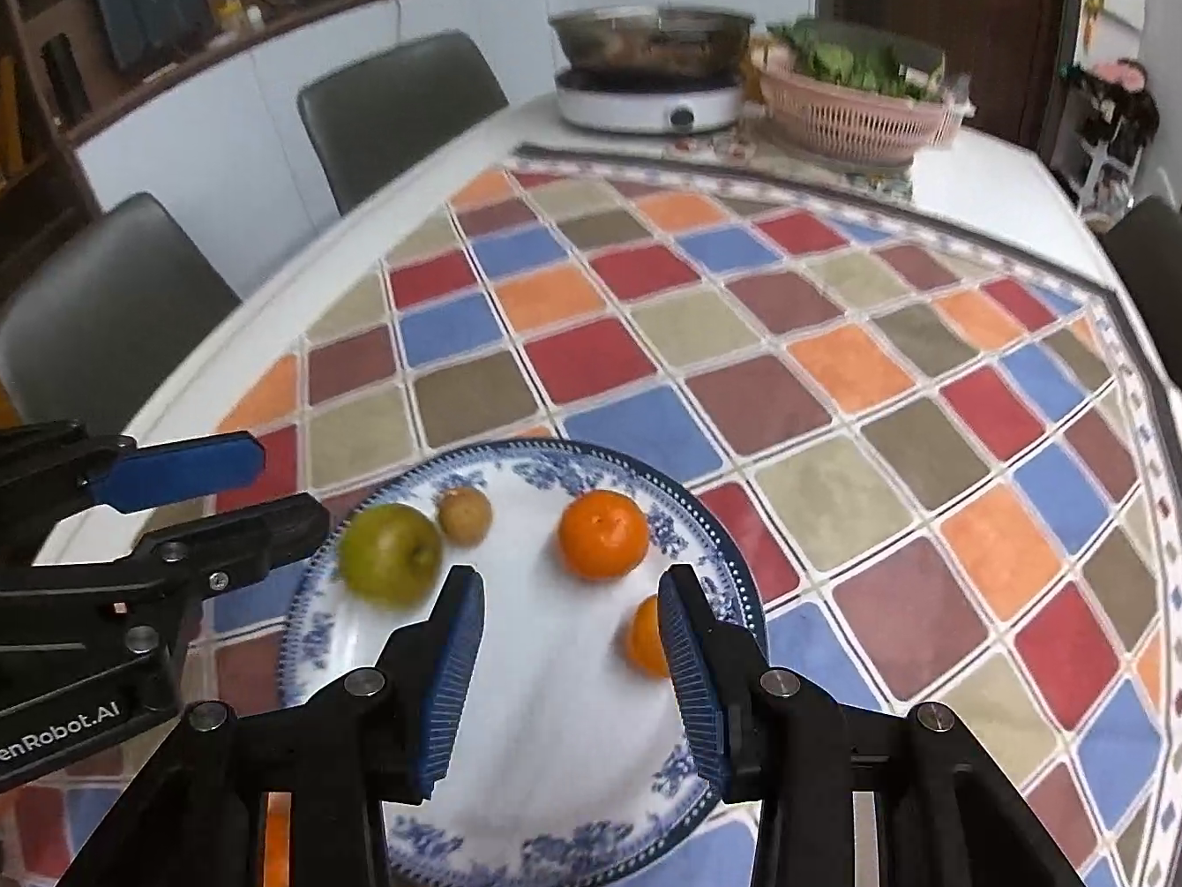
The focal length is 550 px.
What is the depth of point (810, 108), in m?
0.45
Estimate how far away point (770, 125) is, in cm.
60.3
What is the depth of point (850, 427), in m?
0.28
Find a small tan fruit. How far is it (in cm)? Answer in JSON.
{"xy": [466, 513], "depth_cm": 24.7}
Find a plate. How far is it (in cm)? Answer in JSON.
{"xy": [573, 780], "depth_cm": 18.4}
